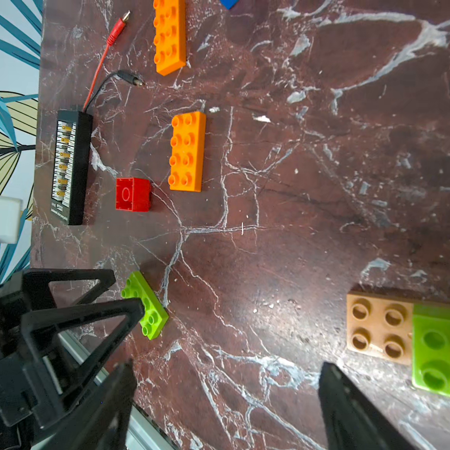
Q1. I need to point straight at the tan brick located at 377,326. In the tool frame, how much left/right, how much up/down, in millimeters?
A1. 85mm right; 23mm down

